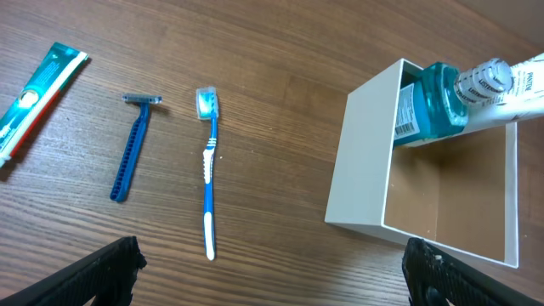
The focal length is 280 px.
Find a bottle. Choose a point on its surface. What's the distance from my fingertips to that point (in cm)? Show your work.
Where the fingertips would meet: at (269, 251), depth ≈ 9.5 cm
Bottle: at (444, 92), depth ≈ 26.3 cm
Ahead = object depth − fingertip depth = 26.3 − 9.5 = 16.8 cm
Right of the fingertips ≈ 16.7 cm
Down from the fingertips ≈ -9.3 cm
Straight-line distance = √(ahead² + right² + down²) = √(16.8² + 16.7² + (-9.3)²) = 25.4 cm
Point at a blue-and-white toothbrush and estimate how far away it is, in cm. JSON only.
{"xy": [206, 94], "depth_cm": 31.0}
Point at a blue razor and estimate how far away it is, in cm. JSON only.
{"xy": [144, 100], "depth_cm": 28.6}
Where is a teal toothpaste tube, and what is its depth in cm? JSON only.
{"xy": [65, 59], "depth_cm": 27.5}
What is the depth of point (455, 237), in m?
0.369
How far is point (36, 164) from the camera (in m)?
0.256
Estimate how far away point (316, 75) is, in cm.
38.1
